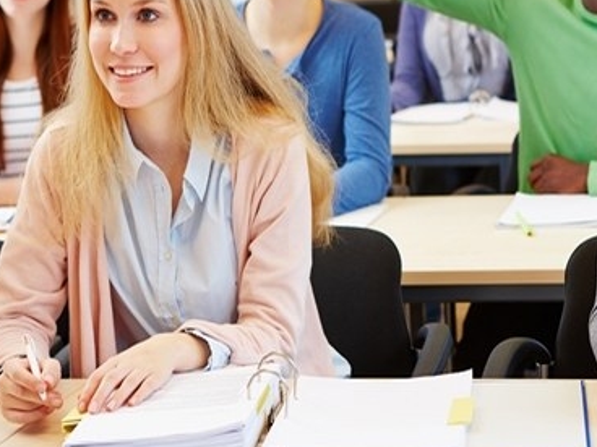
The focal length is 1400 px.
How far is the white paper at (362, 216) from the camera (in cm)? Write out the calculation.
Opposite edges: (331, 223), (386, 206)
Actual size ~ 13.0 cm
Size in the image = sqrt((386 - 331)**2 + (223 - 206)**2) = 58 px
Depth = focal length * actual size / size in the image = 1400 * 13.0 / 58 = 313.8 cm
